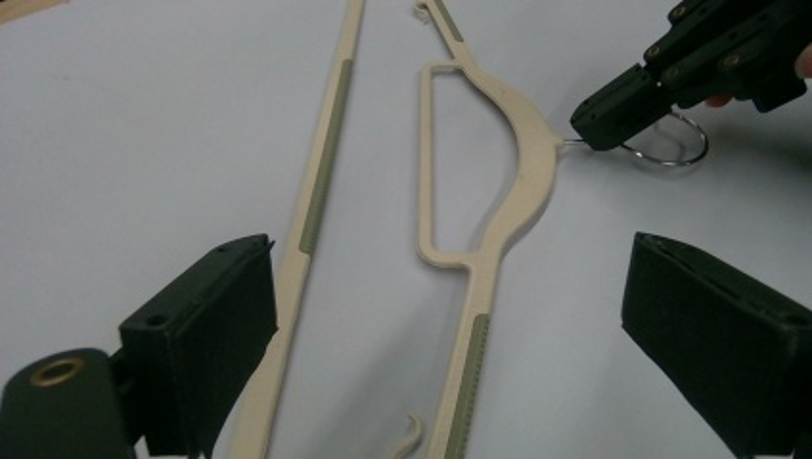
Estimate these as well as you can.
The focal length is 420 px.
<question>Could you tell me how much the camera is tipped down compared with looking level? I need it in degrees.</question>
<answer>53 degrees.</answer>
